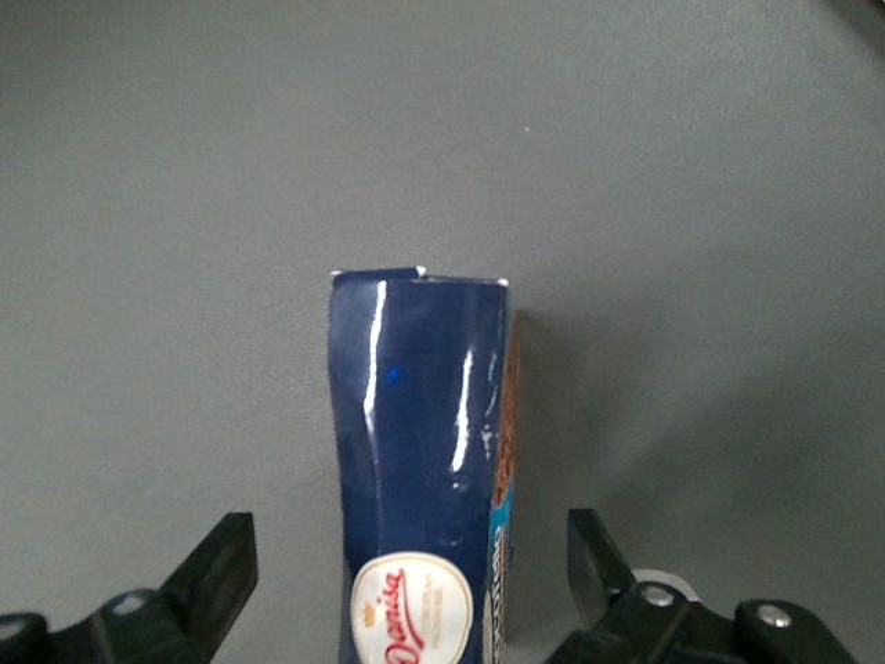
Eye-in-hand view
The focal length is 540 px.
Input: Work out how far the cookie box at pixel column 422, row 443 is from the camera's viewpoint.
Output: The z-distance from the camera to the cookie box at pixel column 422, row 443 is 12.6 cm.
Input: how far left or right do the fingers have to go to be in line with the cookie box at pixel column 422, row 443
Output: The arm's lateral step to align the jaws with the cookie box at pixel column 422, row 443 is 0.6 cm right.
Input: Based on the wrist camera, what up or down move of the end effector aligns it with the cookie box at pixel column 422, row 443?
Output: In the end effector frame, the vertical misalignment between the approach axis and the cookie box at pixel column 422, row 443 is 3.4 cm up.
